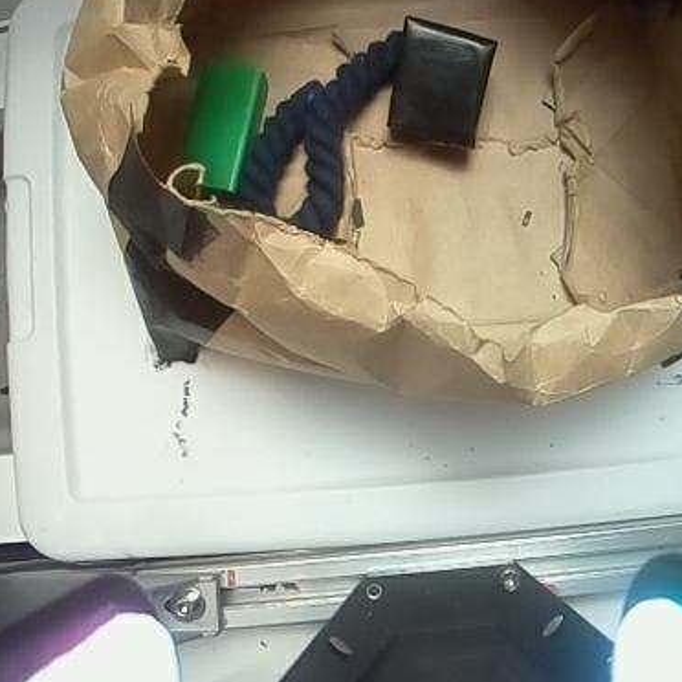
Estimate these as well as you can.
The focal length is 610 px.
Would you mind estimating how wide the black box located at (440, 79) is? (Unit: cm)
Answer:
The black box located at (440, 79) measures 4 centimeters across.
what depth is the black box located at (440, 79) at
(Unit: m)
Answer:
Relative to the camera, the black box located at (440, 79) sits at a depth of 0.27 meters.
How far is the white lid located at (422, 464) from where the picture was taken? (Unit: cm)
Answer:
In this image, the depth of the white lid located at (422, 464) is roughly 28 centimeters.
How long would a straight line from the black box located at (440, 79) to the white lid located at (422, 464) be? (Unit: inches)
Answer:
The real-world distance between the black box located at (440, 79) and the white lid located at (422, 464) is approximately 7 inches.
